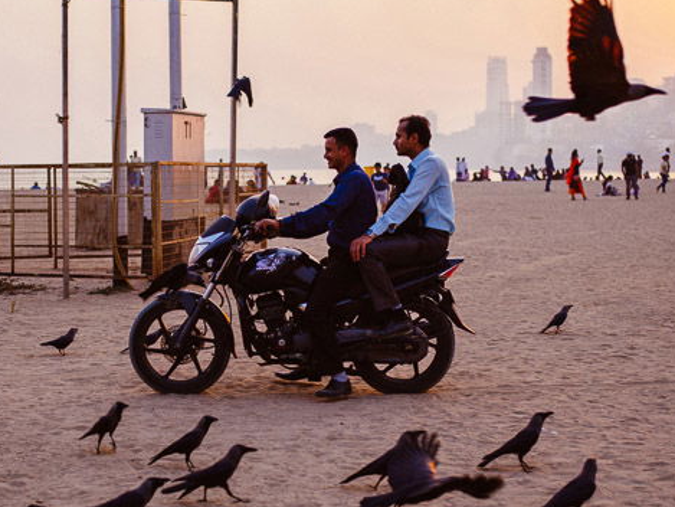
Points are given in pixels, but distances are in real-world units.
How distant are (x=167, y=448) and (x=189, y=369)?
8.83 feet

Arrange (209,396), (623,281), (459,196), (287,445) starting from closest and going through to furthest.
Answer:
(287,445), (209,396), (623,281), (459,196)

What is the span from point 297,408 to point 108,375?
206 centimetres

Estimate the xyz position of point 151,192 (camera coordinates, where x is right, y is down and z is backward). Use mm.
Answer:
(-2566, -845, -15322)

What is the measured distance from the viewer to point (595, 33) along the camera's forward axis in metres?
3.53

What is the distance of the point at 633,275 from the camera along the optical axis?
16.9 m

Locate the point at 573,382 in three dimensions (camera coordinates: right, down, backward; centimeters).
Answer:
(182, 99, -870)

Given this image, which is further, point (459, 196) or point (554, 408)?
point (459, 196)

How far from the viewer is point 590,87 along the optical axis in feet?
11.0

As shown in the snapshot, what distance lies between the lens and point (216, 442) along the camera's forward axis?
6.72 meters

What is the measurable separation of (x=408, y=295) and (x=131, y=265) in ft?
30.8

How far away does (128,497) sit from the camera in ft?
16.5

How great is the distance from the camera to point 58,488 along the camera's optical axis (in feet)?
18.9

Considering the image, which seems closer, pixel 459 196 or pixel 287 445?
pixel 287 445

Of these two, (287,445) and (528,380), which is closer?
(287,445)

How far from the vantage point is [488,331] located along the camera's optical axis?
453 inches

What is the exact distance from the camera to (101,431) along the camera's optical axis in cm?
638

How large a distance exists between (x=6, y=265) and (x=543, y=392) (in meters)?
12.3

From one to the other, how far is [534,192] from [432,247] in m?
50.2

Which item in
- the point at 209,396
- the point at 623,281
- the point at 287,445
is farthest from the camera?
the point at 623,281

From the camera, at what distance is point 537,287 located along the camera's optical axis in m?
15.6

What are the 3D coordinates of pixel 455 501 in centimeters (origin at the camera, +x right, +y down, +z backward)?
(59, 124, -562)

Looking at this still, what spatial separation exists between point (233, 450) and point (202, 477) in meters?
0.26
